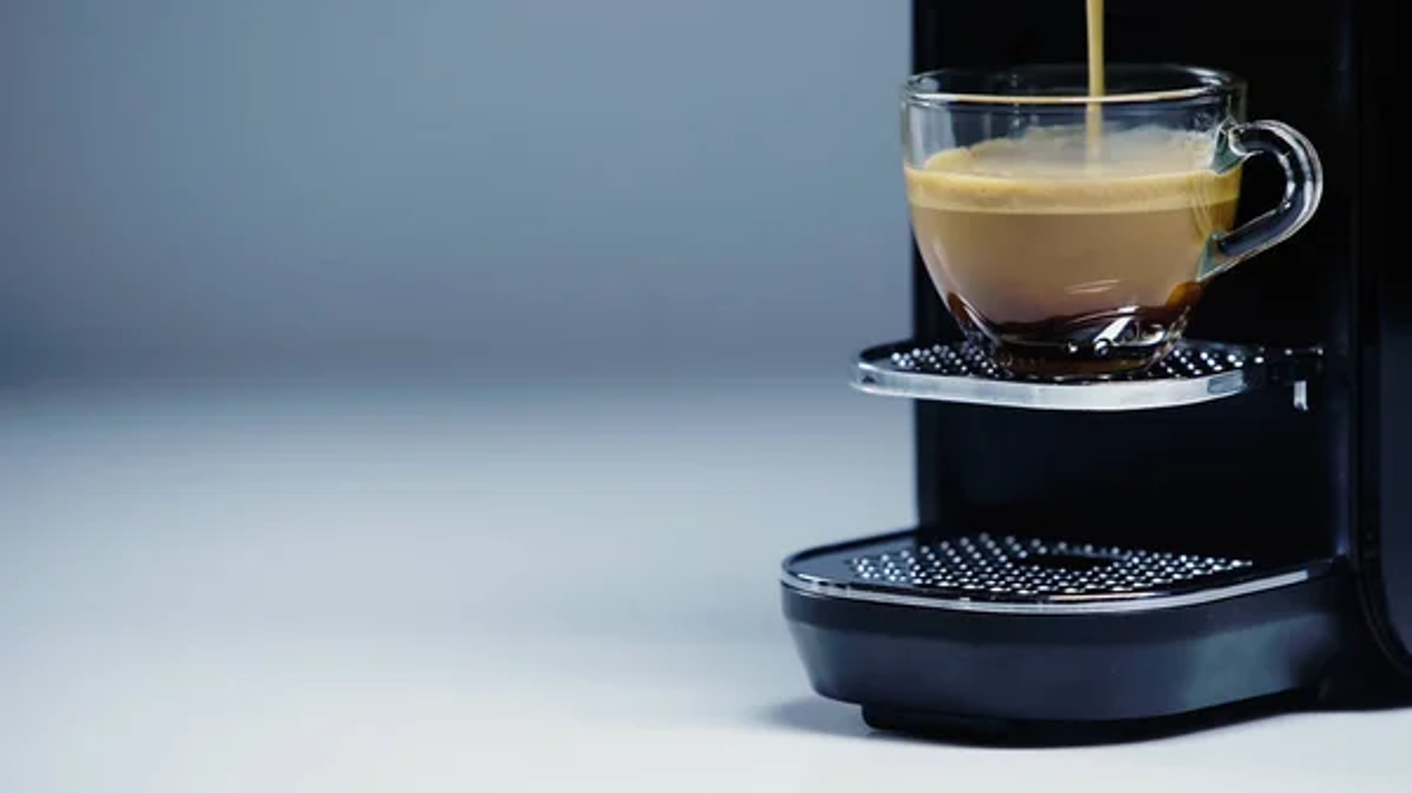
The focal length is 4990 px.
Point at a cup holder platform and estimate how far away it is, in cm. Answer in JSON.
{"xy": [1093, 396], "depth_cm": 95.4}
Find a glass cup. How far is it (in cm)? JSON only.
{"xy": [1086, 208], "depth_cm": 95.9}
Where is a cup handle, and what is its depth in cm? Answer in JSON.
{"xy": [1288, 205], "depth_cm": 96.5}
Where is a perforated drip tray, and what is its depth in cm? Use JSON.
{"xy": [1027, 575], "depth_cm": 99.2}
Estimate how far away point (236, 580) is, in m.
1.18
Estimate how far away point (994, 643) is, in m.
0.96
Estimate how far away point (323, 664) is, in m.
1.08
